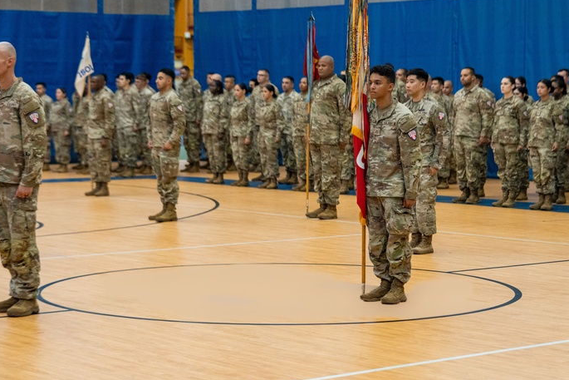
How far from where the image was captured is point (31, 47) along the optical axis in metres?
25.9

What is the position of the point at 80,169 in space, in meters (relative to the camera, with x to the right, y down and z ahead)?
(-4.51, -0.46, 24.15)

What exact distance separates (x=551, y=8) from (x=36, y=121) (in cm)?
1444

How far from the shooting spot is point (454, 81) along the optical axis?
22.1 m

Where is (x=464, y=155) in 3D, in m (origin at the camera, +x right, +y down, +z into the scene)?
(2.82, -0.53, 17.22)

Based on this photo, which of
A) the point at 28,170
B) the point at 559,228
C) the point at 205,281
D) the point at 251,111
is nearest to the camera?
the point at 28,170

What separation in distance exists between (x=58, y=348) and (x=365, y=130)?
10.1 feet

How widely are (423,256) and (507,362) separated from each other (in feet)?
15.2

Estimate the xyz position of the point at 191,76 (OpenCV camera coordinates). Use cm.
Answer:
(-229, -280, 2688)

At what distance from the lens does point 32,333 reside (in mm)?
7563

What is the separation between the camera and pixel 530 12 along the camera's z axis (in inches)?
820

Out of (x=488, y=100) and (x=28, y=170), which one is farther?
(x=488, y=100)

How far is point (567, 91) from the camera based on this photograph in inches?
706

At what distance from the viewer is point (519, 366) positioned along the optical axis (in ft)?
22.0

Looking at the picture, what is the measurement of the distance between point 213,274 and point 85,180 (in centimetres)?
1236

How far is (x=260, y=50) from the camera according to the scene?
25884 mm

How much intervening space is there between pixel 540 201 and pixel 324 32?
923 centimetres

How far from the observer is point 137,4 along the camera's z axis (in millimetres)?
27658

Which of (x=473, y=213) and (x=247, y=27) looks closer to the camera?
(x=473, y=213)

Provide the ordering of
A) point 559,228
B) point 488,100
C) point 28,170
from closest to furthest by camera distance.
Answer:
1. point 28,170
2. point 559,228
3. point 488,100

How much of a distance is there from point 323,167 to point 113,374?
8.60 metres

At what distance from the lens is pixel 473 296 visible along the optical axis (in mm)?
9051

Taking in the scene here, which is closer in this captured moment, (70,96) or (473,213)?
(473,213)
